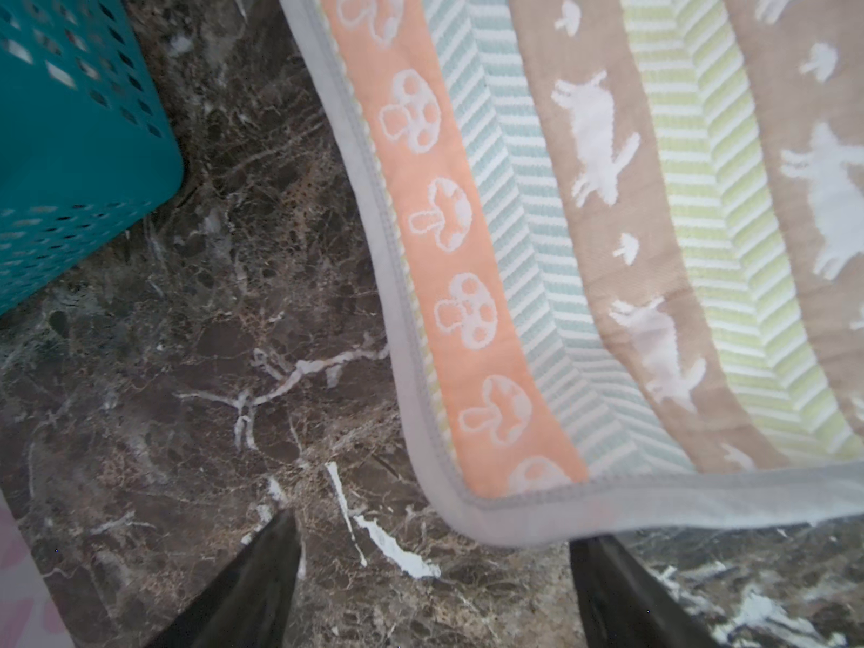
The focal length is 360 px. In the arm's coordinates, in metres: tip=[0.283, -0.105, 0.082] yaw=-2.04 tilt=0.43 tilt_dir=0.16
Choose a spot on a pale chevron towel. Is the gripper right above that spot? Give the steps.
Pale chevron towel: pixel (658, 190)
Going straight down, the gripper lands at: (469, 421)
Error right in the image ≈ 0.069 m
Error up in the image ≈ 0.091 m
Image right, in the arm's axes = (cos(yaw), sin(yaw)) = (cos(-2.04), sin(-2.04)) = (-0.452, -0.892)
Image up, in the arm's axes = (-sin(yaw), cos(yaw)) = (0.892, -0.452)
Move = error right * image right + error up * image up = 0.069 * (-0.452, -0.892) + 0.091 * (0.892, -0.452) = (0.050, -0.103) m
New position = tip + move = (0.283, -0.105) + (0.050, -0.103) = (0.333, -0.208) m
Length of the move = sqrt(0.050^2 + (-0.103)^2) = 0.114 m
Lined up (within 0.02 m)? 0.114 >= 0.02, so no
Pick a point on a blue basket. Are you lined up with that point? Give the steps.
Blue basket: pixel (53, 158)
Going straight down, the gripper lands at: (469, 421)
Error right in the image ≈ -0.131 m
Error up in the image ≈ 0.099 m
Image right, in the arm's axes = (cos(yaw), sin(yaw)) = (cos(-2.04), sin(-2.04)) = (-0.452, -0.892)
Image up, in the arm's axes = (-sin(yaw), cos(yaw)) = (0.892, -0.452)
Move = error right * image right + error up * image up = -0.131 * (-0.452, -0.892) + 0.099 * (0.892, -0.452) = (0.148, 0.072) m
New position = tip + move = (0.283, -0.105) + (0.148, 0.072) = (0.431, -0.033) m
Length of the move = sqrt(0.148^2 + 0.072^2) = 0.165 m
Lined up (within 0.02 m)? 0.165 >= 0.02, so no
